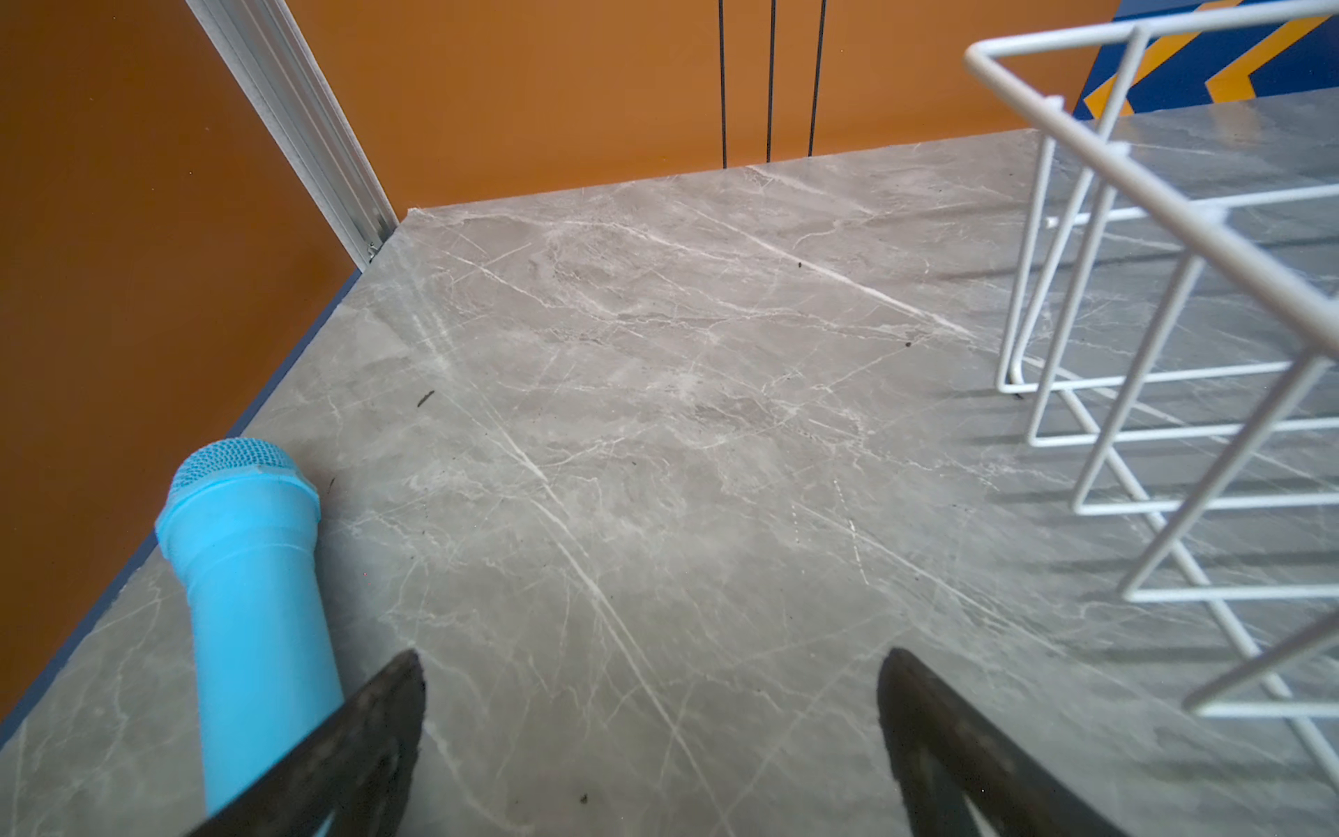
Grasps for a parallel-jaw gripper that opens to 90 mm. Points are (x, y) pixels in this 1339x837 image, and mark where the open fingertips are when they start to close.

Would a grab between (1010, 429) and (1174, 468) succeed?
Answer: Yes

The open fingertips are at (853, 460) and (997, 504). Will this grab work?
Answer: No

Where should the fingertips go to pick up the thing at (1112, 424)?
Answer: [[1081, 409], [1141, 488]]

